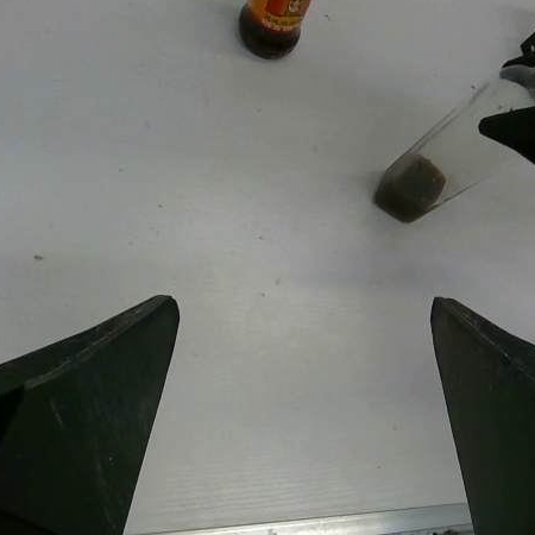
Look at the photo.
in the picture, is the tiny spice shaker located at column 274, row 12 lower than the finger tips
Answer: no
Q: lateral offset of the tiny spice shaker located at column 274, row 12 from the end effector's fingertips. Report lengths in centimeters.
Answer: left: 4.0
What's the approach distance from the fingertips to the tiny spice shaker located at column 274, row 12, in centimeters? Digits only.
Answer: 37.7
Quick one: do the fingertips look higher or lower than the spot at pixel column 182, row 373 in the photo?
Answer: higher
